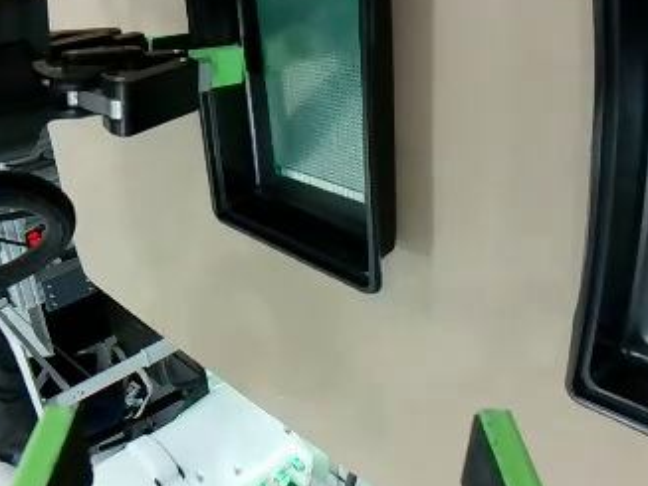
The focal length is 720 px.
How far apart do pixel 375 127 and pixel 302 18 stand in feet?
0.275

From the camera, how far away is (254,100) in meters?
0.414

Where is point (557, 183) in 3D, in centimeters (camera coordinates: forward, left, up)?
(28.7, -9.9, 2.5)

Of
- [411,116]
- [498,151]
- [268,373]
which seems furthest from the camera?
[268,373]

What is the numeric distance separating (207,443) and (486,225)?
54.1 centimetres

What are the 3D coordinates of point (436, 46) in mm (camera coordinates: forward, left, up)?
(305, -51, 87)

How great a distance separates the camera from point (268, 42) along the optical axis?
38.5cm

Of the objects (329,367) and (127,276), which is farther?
(127,276)

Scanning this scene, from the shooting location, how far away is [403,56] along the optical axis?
32.1 centimetres

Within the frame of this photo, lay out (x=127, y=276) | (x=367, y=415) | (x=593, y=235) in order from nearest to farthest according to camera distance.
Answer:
(x=593, y=235) < (x=367, y=415) < (x=127, y=276)

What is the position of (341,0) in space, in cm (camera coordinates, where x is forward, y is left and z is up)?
(33.3, -1.0, 11.8)

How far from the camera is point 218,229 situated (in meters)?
0.507

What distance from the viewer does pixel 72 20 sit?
0.563m

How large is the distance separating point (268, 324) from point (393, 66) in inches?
9.47

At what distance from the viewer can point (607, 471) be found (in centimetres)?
31.9

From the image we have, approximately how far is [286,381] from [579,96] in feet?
1.067

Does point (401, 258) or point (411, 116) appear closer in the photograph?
point (411, 116)

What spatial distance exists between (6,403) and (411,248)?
5.603 feet

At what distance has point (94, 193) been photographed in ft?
2.170

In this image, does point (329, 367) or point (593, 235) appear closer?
point (593, 235)

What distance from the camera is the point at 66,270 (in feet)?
5.758

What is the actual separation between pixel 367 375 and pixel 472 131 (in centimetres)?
19.0

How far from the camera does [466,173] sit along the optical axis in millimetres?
322
